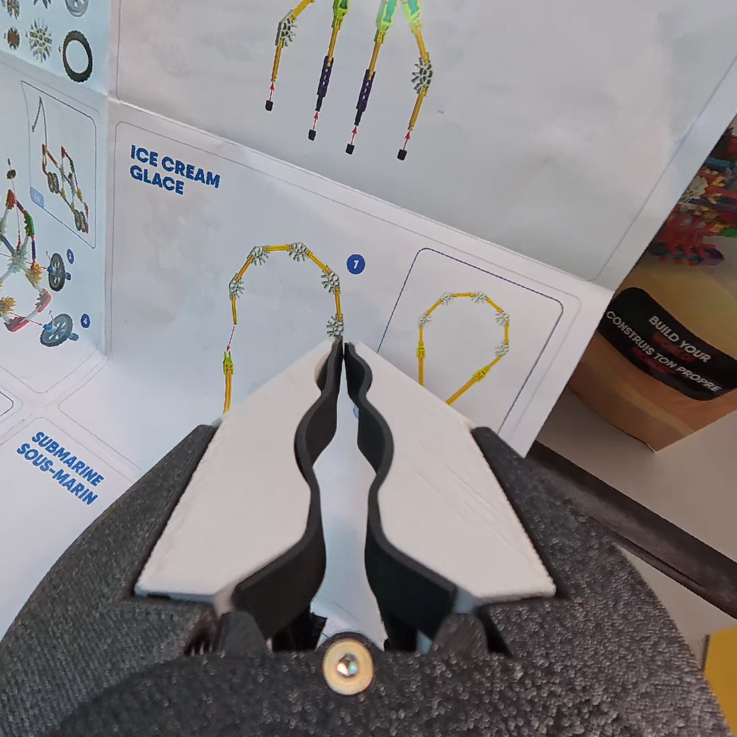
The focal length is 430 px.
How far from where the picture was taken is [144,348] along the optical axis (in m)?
0.20

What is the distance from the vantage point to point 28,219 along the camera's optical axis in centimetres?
22.0

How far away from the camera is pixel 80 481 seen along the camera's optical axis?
169 mm

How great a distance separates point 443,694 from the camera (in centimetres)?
4.8

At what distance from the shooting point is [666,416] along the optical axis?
0.856 feet

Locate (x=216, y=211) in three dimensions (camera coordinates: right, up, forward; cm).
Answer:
(-6.0, 6.0, 16.8)

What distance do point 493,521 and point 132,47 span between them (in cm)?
19.2

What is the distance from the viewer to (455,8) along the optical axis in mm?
126

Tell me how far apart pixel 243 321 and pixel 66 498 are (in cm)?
10.0

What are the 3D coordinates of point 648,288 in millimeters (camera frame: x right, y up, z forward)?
(142, 40, 234)

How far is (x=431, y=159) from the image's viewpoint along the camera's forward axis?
0.461 ft

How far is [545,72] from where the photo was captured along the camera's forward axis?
0.12 meters

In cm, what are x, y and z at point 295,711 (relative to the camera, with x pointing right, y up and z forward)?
(-0.8, -3.8, 4.6)

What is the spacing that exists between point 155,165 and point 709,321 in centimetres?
25.9

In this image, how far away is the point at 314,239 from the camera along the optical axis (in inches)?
6.24

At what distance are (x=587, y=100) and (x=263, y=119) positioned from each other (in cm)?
10.1
